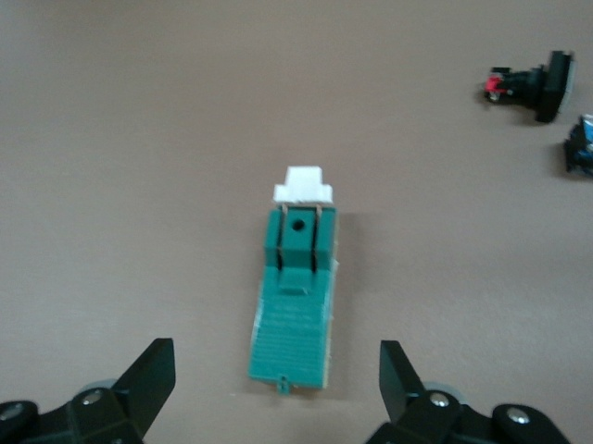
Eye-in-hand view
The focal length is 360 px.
1. Compute the norm of the vector from the surface at (435,143) to the switch at (296,301).
18.6 cm.
2. So how far away from us is the switch at (296,301) in this picture?
21.9 cm.
3. Estimate the camera's range to the surface at (435,143).
30.4 cm.
